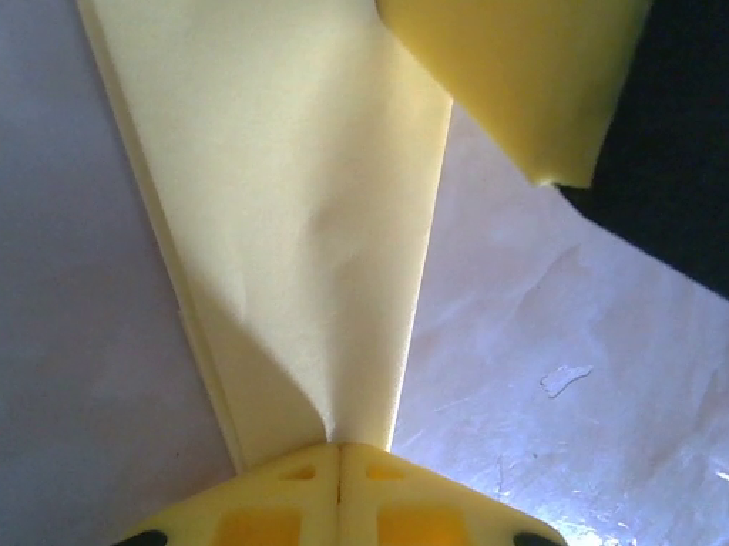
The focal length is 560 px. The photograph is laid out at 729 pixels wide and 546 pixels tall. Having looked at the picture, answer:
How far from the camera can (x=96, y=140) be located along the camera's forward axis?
0.060 metres

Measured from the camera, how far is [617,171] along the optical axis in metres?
0.052

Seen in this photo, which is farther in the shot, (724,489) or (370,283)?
(724,489)

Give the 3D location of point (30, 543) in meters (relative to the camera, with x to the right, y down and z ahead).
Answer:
(-0.043, 0.035, 0.069)

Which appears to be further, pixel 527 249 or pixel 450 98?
pixel 527 249

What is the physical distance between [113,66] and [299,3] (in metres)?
0.024

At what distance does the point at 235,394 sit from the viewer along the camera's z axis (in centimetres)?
7.9

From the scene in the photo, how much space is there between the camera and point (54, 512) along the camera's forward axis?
0.070 meters

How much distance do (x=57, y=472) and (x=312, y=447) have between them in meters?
0.036

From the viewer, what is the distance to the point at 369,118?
0.255 feet

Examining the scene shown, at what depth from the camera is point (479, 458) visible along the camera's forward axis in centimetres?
11.7

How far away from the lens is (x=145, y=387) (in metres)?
0.072

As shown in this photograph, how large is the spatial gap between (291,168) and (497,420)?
7.2cm

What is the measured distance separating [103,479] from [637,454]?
5.49 inches

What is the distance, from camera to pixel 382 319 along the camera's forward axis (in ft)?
0.295

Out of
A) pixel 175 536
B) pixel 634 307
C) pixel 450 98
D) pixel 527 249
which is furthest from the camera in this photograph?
pixel 634 307

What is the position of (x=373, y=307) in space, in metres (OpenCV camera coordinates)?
(0.001, 0.005, 0.088)

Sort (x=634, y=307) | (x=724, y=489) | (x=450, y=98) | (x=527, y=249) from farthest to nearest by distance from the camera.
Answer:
1. (x=724, y=489)
2. (x=634, y=307)
3. (x=527, y=249)
4. (x=450, y=98)

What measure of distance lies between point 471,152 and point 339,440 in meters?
0.052

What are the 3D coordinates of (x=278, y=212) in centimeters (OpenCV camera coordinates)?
(-1.2, -0.8, 7.4)

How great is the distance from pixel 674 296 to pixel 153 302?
0.414 feet

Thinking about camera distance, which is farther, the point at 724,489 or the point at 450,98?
the point at 724,489

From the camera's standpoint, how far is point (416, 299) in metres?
0.094
